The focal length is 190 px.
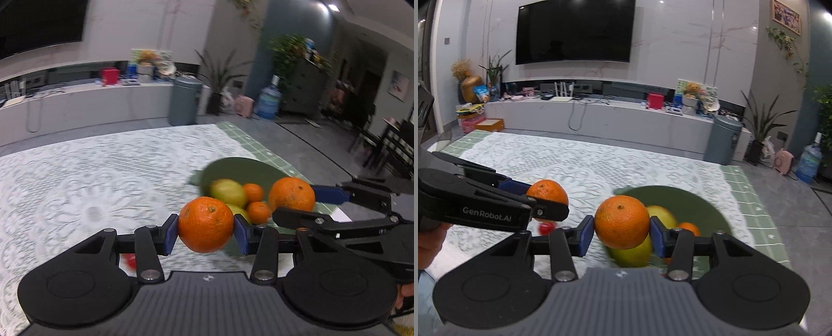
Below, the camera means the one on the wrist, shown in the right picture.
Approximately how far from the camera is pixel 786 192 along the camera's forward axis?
4.114 feet

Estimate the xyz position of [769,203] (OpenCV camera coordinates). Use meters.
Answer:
(1.097, 0.224, 1.125)

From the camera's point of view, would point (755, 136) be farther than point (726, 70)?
Yes

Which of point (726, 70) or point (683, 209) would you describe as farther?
point (726, 70)

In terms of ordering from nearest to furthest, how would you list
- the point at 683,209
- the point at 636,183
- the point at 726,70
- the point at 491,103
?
the point at 683,209 < the point at 636,183 < the point at 726,70 < the point at 491,103

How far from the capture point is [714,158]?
1.455m

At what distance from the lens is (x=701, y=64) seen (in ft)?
4.858

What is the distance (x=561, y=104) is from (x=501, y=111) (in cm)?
77.3

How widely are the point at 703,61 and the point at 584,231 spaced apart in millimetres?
1894

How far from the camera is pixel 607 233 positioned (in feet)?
0.427

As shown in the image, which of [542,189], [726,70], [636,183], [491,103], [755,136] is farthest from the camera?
[491,103]

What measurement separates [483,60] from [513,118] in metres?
1.022

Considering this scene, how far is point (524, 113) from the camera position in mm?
1725

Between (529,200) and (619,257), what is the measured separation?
0.540 ft

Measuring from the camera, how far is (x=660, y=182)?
49.3 centimetres

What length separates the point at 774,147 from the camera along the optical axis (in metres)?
1.680

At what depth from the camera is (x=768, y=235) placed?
33.8 cm

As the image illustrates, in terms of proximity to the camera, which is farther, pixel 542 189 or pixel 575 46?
pixel 575 46

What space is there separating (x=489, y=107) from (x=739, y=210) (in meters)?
2.400

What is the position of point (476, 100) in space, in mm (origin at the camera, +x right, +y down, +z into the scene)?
(-1777, -904, 1752)

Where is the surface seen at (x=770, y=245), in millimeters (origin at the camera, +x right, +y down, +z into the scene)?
(329, 158, 312)

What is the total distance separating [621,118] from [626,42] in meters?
0.700

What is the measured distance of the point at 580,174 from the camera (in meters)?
0.493
